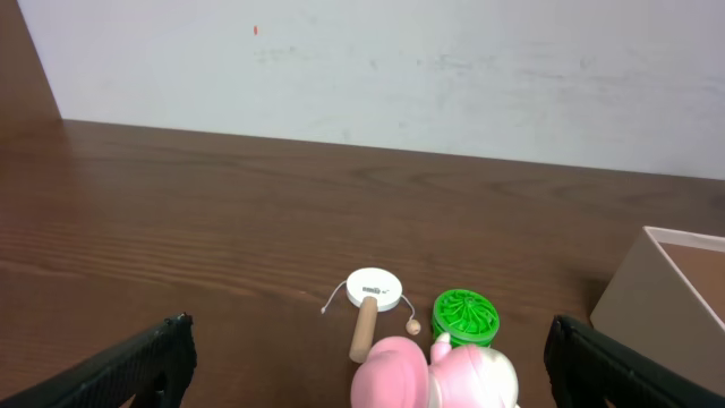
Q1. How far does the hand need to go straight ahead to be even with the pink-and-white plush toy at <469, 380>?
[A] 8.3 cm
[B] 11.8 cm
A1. A

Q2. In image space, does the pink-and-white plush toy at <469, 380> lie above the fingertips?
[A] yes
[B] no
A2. B

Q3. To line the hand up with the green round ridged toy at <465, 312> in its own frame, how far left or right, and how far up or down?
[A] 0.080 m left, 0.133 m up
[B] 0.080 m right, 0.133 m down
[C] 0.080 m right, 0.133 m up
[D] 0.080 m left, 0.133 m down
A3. B

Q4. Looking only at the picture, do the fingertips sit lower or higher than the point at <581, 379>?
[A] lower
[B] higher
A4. B

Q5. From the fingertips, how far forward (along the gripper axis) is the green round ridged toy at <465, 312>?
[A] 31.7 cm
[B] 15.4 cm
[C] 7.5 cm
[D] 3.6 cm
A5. B

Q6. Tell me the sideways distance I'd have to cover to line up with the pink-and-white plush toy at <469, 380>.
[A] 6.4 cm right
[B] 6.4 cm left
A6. A

